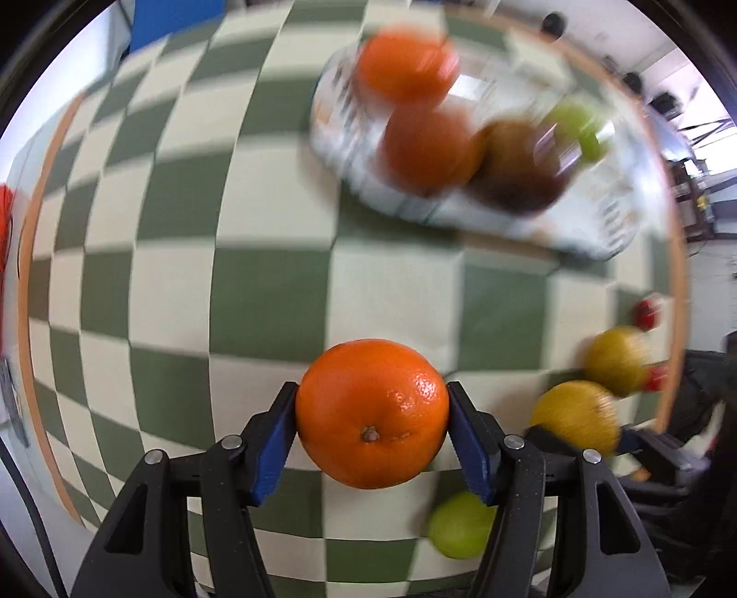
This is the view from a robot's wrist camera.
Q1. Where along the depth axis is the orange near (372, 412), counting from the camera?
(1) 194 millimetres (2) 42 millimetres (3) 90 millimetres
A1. 3

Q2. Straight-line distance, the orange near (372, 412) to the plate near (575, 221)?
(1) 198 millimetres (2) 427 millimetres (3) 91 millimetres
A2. 1

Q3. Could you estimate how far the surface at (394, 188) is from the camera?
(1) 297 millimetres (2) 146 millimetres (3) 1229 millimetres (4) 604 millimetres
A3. 2

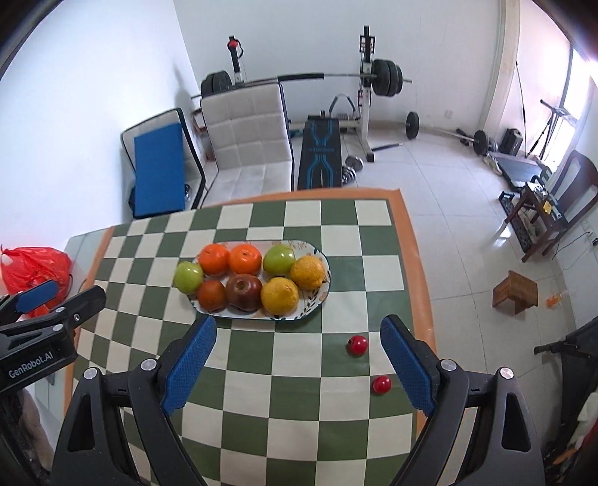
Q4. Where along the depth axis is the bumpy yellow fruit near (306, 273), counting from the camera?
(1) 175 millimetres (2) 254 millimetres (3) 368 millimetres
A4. 3

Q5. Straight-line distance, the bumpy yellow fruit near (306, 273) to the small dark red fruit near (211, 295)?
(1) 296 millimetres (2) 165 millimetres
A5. 2

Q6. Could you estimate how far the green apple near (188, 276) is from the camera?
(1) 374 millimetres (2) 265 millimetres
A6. 1

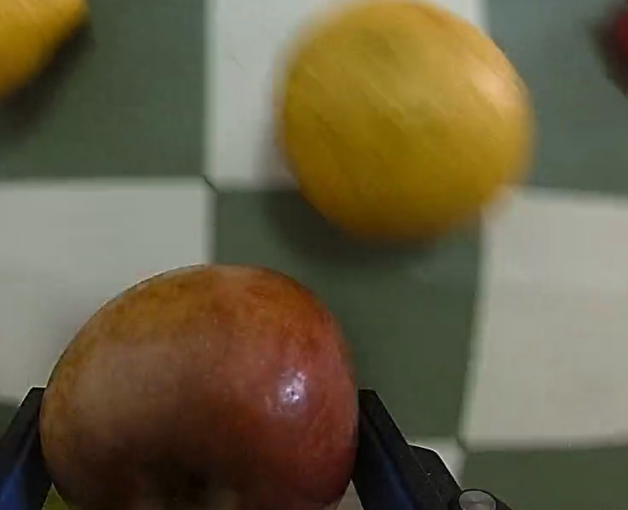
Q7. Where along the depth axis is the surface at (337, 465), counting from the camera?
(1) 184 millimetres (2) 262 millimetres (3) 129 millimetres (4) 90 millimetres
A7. 4

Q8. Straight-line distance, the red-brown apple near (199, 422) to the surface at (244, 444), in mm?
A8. 8 millimetres

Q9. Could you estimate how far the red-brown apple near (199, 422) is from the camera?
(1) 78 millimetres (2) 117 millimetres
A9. 1

